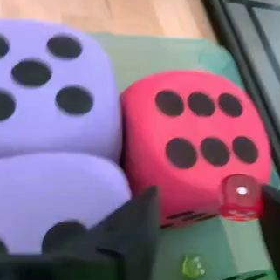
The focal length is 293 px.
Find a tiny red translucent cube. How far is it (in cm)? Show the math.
Pixel: (238, 199)
Opposite edges: (241, 174), (241, 221)
Size in pixels = 221 − 174 = 47 px
Actual size ≈ 1.6 cm
Depth = focal length × actual size / size in pixels = 293 × 1.6 / 47 = 10.0 cm
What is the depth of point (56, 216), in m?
0.111
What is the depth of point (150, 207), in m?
0.089
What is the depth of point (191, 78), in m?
0.167
